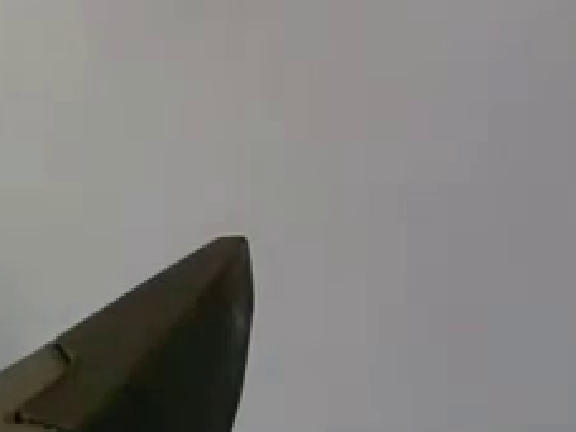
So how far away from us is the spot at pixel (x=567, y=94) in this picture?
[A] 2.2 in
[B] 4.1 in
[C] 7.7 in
[C]
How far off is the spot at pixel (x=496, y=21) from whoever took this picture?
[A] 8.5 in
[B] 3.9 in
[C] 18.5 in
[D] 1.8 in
[A]
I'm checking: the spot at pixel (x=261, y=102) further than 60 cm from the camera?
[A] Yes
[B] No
[B]
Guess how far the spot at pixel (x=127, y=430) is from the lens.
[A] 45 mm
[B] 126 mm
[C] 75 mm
[C]
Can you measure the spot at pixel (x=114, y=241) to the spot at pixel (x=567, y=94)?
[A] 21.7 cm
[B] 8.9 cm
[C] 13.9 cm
[C]
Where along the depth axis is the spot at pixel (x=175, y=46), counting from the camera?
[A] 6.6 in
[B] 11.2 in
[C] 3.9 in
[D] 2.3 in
[B]
